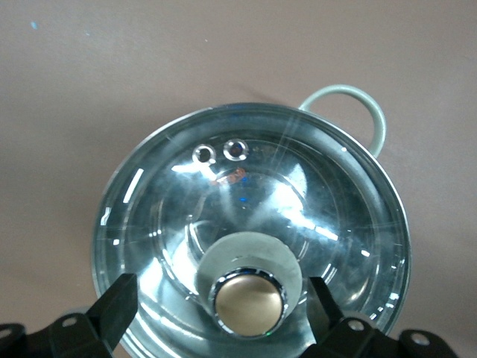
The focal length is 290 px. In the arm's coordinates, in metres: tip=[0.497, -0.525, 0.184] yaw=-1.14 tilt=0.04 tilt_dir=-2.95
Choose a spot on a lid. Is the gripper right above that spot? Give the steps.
Lid: at (345, 209)
Spot straight below the gripper: (222, 291)
Gap right in the image ≈ 0.091 m
Gap up in the image ≈ 0.032 m
Image right, in the arm's axes = (cos(yaw), sin(yaw)) = (cos(-1.14), sin(-1.14)) = (0.418, -0.909)
Image up, in the arm's axes = (-sin(yaw), cos(yaw)) = (0.909, 0.418)
Move = gap right · image right + gap up · image up = 0.091 · (0.418, -0.909) + 0.032 · (0.909, 0.418) = (0.067, -0.069) m
Target = tip + move = (0.497, -0.525) + (0.067, -0.069) = (0.564, -0.594) m
Distance to move = √(0.067² + (-0.069)²) = 0.096 m
Lined up (within 0.02 m)? 0.096 ≥ 0.02, so no
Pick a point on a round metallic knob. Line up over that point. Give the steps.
Round metallic knob: at (249, 300)
Spot straight below the gripper: (222, 291)
Gap right in the image ≈ 0.015 m
Gap up in the image ≈ -0.001 m
Image right, in the arm's axes = (cos(yaw), sin(yaw)) = (cos(-1.14), sin(-1.14)) = (0.418, -0.909)
Image up, in the arm's axes = (-sin(yaw), cos(yaw)) = (0.909, 0.418)
Move = gap right · image right + gap up · image up = 0.015 · (0.418, -0.909) + (-0.001) · (0.909, 0.418) = (0.005, -0.014) m
Target = tip + move = (0.497, -0.525) + (0.005, -0.014) = (0.502, -0.539) m
Distance to move = √(0.005² + (-0.014)²) = 0.015 m
Lined up to begin with (within 0.02 m)? 0.015 < 0.02, so yes
